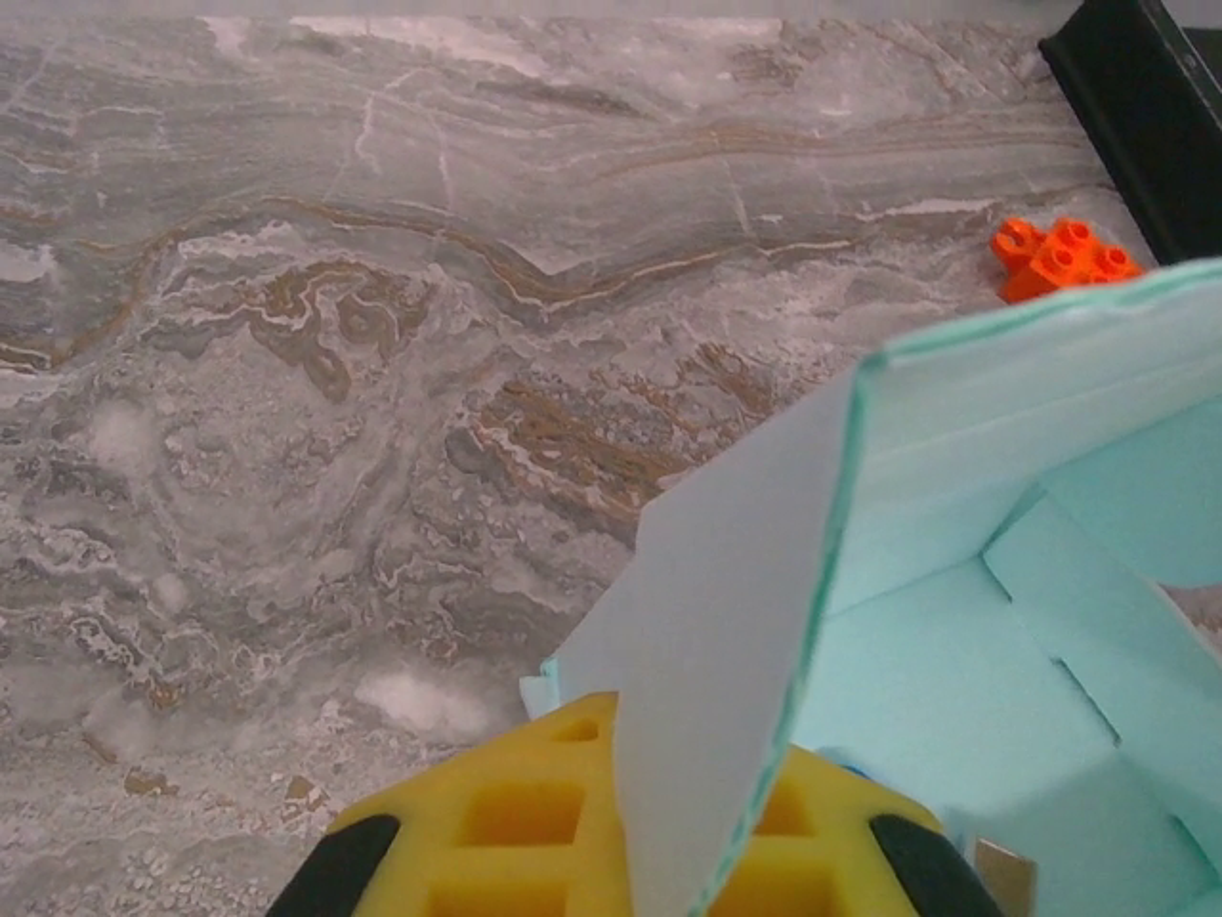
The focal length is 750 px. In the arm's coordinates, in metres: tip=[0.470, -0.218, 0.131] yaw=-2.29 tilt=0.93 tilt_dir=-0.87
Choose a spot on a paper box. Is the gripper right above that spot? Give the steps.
Paper box: at (955, 658)
Going straight down, the gripper lands at: (630, 741)
Gap right in the image: about 0.114 m
Gap up in the image: about 0.035 m
Image right, in the arm's axes = (cos(yaw), sin(yaw)) = (cos(-2.29), sin(-2.29)) = (-0.659, -0.752)
Image up, in the arm's axes = (-sin(yaw), cos(yaw)) = (0.752, -0.659)
Move = gap right * image right + gap up * image up = 0.114 * (-0.659, -0.752) + 0.035 * (0.752, -0.659) = (-0.049, -0.109) m
Target = tip + move = (0.470, -0.218) + (-0.049, -0.109) = (0.421, -0.327) m
Distance to move = sqrt((-0.049)^2 + (-0.109)^2) = 0.120 m
Lined up (within 0.02 m)? 0.120 >= 0.02, so no
